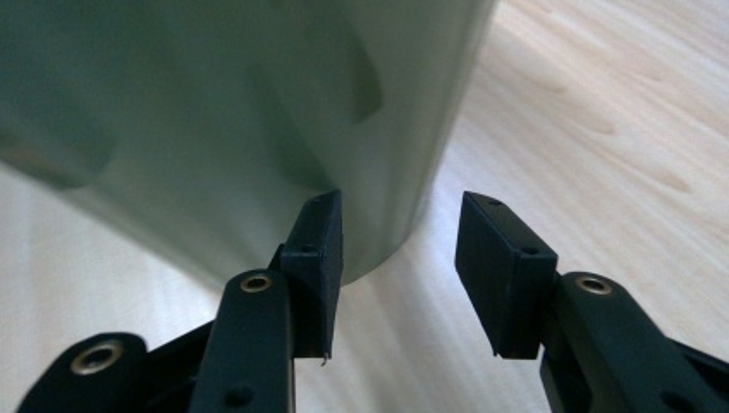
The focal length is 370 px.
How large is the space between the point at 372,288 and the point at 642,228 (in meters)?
0.143

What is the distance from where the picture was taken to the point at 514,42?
27.8 centimetres

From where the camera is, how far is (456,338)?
0.167 meters

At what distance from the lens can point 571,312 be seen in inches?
2.45

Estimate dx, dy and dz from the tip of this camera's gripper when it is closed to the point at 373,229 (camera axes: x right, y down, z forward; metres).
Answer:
(-0.004, 0.001, 0.046)

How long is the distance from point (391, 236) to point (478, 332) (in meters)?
0.058

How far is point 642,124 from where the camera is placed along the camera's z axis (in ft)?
0.749

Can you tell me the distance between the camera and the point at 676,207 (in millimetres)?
197

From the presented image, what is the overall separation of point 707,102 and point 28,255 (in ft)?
1.348

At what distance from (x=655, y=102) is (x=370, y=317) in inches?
9.01

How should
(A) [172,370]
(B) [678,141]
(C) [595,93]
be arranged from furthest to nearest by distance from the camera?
(C) [595,93] → (B) [678,141] → (A) [172,370]

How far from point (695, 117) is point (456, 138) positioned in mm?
149

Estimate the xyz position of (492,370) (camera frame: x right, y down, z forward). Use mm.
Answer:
(55, 70, 159)

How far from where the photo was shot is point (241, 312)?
0.062 meters

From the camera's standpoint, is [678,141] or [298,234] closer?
[298,234]

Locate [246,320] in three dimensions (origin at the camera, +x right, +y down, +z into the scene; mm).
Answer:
(-19, 18, 60)

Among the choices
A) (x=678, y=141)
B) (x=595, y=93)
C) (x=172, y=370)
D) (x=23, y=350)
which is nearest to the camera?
(x=172, y=370)

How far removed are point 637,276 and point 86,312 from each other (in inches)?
10.52

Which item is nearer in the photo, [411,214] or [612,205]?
[411,214]

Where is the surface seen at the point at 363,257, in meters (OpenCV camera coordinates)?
(0.000, 0.023, 0.170)

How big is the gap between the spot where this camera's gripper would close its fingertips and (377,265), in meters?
0.076

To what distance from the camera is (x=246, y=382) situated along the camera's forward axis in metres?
0.049

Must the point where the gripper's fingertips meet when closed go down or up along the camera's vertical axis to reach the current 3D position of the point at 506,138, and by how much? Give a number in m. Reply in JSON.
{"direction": "up", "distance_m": 0.050}

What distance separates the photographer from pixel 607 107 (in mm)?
238

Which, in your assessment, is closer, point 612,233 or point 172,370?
point 172,370

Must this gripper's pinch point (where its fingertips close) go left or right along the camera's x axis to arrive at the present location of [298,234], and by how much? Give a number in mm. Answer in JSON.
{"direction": "left", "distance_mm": 23}

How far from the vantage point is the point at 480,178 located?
213 millimetres
